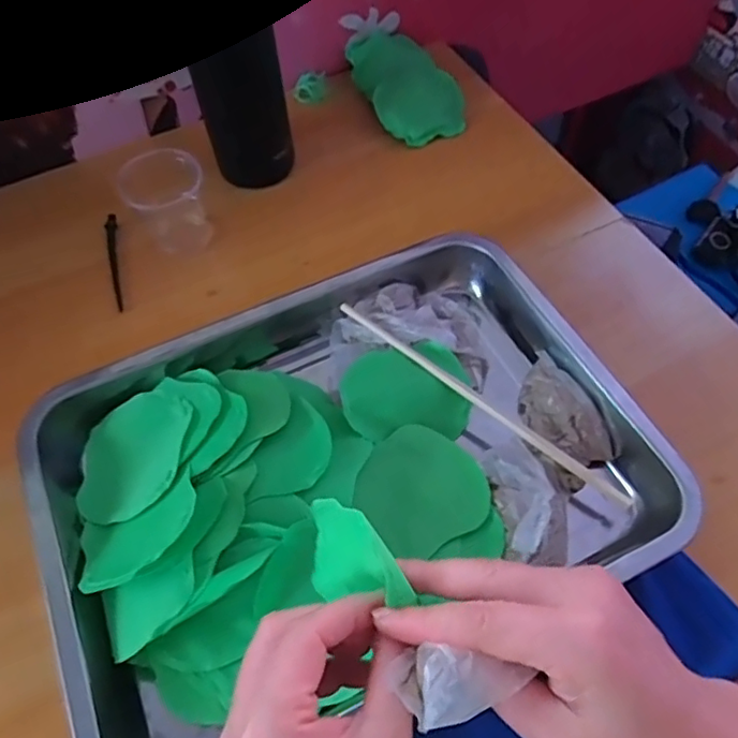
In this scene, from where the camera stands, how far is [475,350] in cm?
44.9

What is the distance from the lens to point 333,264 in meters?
0.520

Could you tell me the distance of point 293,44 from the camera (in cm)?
66.2

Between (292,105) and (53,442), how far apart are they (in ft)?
1.440

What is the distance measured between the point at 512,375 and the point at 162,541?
25.8cm

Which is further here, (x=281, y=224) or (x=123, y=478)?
(x=281, y=224)

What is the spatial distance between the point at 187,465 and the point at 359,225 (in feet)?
0.891

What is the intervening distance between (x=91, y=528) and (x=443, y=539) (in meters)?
0.213

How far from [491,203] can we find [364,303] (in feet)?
0.567

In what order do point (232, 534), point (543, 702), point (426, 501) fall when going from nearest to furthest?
point (543, 702)
point (232, 534)
point (426, 501)

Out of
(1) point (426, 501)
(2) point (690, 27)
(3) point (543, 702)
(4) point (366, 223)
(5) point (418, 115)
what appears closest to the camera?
(3) point (543, 702)

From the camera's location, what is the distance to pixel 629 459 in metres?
0.388

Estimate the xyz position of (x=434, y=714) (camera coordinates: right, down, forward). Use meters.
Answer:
(0.024, 0.125, 0.224)

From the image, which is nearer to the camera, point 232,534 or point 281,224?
point 232,534

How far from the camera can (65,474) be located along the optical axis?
404mm

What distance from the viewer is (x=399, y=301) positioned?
46.1cm

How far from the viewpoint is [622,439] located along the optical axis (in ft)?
1.284

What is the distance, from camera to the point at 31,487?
37.5 centimetres

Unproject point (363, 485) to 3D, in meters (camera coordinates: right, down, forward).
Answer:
(-0.004, 0.070, 0.374)

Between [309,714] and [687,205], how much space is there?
0.675 metres

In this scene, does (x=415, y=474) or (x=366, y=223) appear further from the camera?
(x=366, y=223)

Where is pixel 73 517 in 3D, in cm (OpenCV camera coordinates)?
(-18.2, 9.2, 38.3)

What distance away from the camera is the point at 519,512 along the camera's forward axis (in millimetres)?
375
